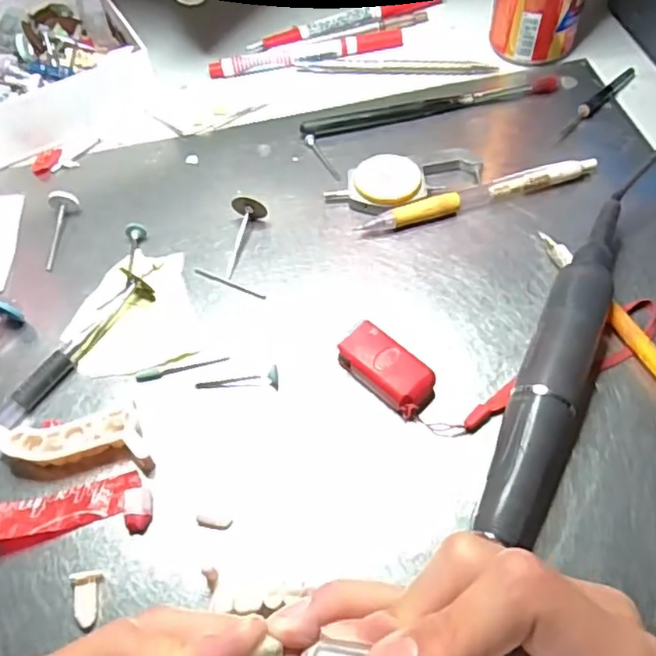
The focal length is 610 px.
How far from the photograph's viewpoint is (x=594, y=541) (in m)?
0.24

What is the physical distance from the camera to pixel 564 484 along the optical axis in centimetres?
25.7

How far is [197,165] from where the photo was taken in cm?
38.3

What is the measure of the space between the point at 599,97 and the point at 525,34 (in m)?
0.06

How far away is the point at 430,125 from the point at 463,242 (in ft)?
0.33

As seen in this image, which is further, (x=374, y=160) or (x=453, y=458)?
(x=374, y=160)

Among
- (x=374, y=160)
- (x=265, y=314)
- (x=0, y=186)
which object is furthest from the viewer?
(x=0, y=186)

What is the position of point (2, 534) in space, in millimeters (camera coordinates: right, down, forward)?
(-132, 84, 249)

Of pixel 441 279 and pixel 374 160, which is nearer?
pixel 441 279

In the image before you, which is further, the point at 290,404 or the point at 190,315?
the point at 190,315

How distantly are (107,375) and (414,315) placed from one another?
153 millimetres

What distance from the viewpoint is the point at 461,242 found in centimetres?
33.2

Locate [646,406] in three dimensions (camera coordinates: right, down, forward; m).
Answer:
(0.142, 0.035, 0.274)

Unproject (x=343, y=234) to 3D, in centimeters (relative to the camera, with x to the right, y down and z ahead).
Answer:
(0.9, -5.2, 33.9)

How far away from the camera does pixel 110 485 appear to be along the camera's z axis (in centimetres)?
26.3

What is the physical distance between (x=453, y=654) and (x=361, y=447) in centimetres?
13.3

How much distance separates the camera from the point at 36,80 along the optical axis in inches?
16.04

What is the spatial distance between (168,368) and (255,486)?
0.07 metres

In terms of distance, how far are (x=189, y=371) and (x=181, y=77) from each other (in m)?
0.24

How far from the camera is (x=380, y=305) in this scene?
31.3 centimetres

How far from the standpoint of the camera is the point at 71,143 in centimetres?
39.8

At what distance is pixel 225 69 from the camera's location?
426 millimetres

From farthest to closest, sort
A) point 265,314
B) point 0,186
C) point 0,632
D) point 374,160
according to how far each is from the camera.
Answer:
point 0,186 → point 374,160 → point 265,314 → point 0,632
